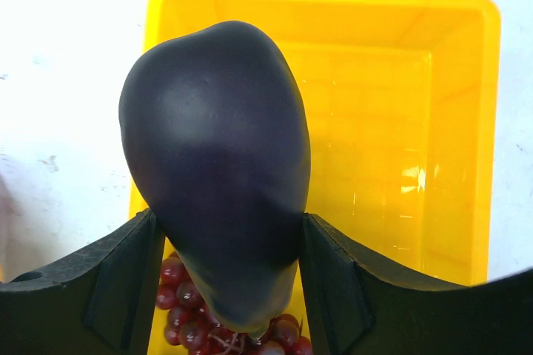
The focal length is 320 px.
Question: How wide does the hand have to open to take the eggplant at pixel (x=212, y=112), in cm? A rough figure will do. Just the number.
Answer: 6

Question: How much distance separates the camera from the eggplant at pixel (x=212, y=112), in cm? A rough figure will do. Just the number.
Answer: 10

